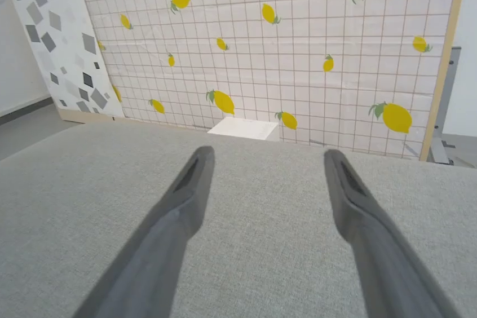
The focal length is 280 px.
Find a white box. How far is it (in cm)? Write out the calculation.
Position in the image: (234, 127)
Endpoints: (216, 125), (278, 132)
Span in pixels = √((278 - 216)² + (132 - 125)²) = 62 px
Actual span ≈ 23.3 cm
Depth = focal length × actual span / span in pixels = 280 × 23.3 / 62 = 105.2 cm
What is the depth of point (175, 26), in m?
1.01
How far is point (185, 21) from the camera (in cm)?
97.9
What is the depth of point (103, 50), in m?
1.21
